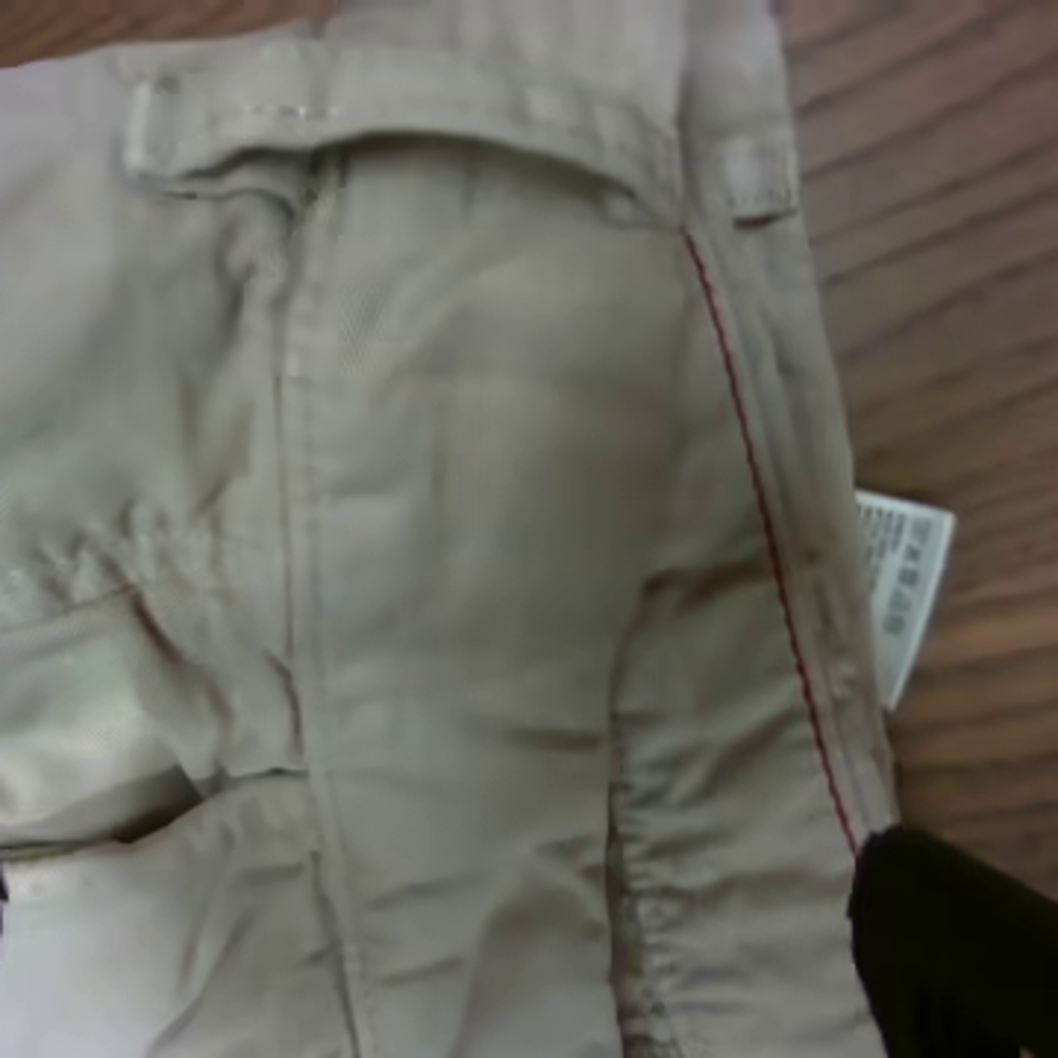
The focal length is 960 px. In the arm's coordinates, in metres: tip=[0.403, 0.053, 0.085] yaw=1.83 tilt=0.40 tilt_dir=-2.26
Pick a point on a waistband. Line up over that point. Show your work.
Waistband: pixel (477, 98)
Going straight down, the gripper lands at: (539, 656)
Error right in the picture ≈ -0.014 m
Error up in the picture ≈ 0.104 m
Picture right, in the arm's axes = (cos(yaw), sin(yaw)) = (cos(1.83), sin(1.83)) = (-0.256, 0.967)
Picture up, in the arm's axes = (-sin(yaw), cos(yaw)) = (-0.967, -0.256)
Move = error right × picture right + error up × picture up = -0.014 × (-0.256, 0.967) + 0.104 × (-0.967, -0.256) = (-0.097, -0.040) m
Target = tip + move = (0.403, 0.053) + (-0.097, -0.040) = (0.306, 0.013) m
Length of the move = √((-0.097)² + (-0.040)²) = 0.105 m
Already lined up (within 0.02 m)? 0.105 ≥ 0.02, so no
